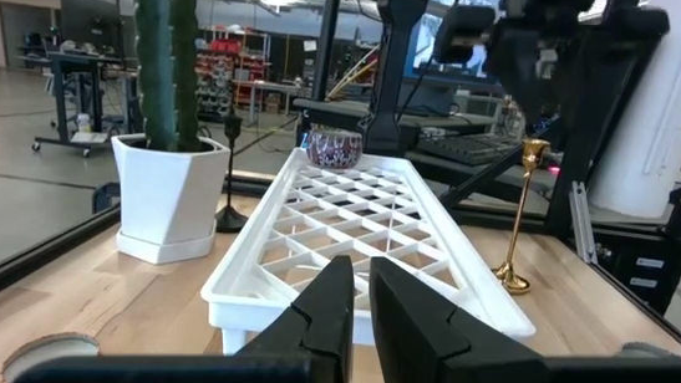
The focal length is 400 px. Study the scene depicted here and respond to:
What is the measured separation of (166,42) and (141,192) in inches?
6.68

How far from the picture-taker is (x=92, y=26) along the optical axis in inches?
129.26

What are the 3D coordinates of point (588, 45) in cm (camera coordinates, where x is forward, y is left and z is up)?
(37.9, -22.7, 13.4)

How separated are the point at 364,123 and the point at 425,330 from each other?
657 millimetres

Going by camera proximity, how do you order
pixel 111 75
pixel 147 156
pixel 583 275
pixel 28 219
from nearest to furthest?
pixel 147 156, pixel 583 275, pixel 28 219, pixel 111 75

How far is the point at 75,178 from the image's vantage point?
281.4 cm

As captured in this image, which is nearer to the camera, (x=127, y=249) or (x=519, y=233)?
(x=127, y=249)

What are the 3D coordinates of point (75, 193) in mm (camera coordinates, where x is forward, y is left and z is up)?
(2575, 1747, -12)

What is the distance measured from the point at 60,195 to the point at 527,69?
2932 mm

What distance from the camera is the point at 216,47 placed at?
167.04 inches

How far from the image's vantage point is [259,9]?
4284 millimetres

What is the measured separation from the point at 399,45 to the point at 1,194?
2857mm

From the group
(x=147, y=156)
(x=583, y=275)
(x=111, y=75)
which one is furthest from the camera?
(x=111, y=75)

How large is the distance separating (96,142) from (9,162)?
629 mm

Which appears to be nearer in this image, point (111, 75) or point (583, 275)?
point (583, 275)

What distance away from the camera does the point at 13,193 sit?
245.6 cm

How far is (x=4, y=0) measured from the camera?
433.4cm

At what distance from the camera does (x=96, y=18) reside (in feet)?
10.79

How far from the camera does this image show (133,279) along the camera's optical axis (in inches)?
17.11

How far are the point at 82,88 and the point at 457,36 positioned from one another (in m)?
3.92

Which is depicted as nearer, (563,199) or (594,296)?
(594,296)

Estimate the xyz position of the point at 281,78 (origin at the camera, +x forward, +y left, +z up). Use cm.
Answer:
(435.4, 63.4, 120.9)

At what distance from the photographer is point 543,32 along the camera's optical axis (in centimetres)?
37.2
